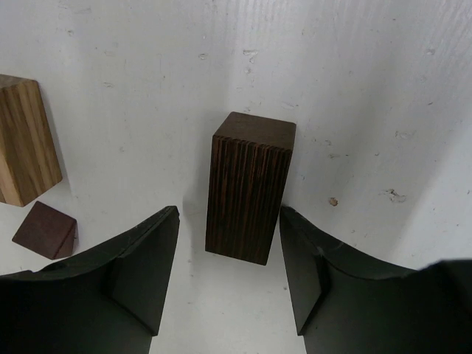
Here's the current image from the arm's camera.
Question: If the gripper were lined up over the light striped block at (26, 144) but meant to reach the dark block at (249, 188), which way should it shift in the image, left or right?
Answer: right

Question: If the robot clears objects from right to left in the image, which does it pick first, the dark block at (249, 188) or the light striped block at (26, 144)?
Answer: the dark block

